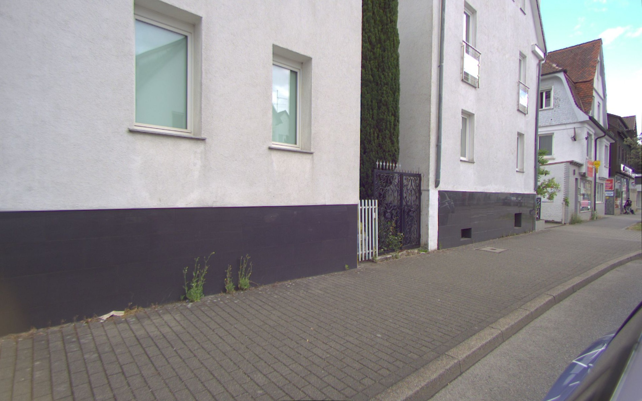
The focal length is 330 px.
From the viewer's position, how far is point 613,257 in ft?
26.2

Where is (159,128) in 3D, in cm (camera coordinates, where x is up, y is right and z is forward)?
(82, -195, 413)

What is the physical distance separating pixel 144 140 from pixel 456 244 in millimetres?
7969

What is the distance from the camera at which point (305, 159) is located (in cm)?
533

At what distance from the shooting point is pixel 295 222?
5183 mm

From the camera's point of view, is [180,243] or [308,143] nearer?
[180,243]

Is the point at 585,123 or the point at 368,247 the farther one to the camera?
the point at 585,123

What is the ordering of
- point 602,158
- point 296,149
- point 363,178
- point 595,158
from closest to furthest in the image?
point 296,149
point 363,178
point 595,158
point 602,158

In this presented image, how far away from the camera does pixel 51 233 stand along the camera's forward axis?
319 cm

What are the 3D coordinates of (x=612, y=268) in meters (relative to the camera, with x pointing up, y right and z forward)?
(-1.50, 6.40, 7.18)

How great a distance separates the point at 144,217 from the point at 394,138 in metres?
5.49

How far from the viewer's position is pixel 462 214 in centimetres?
926

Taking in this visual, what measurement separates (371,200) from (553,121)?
2055cm

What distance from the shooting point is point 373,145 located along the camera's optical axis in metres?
7.43

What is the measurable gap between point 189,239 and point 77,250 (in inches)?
44.1

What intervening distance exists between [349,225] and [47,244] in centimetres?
425

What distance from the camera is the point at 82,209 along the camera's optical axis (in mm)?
3357

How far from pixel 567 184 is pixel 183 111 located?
21280mm

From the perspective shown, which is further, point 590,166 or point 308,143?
point 590,166

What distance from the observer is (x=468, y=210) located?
374 inches

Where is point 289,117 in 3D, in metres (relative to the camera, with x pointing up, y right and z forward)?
(1.26, -0.45, 5.47)

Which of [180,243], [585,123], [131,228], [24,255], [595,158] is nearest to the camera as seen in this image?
[24,255]

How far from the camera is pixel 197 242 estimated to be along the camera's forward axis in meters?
4.16
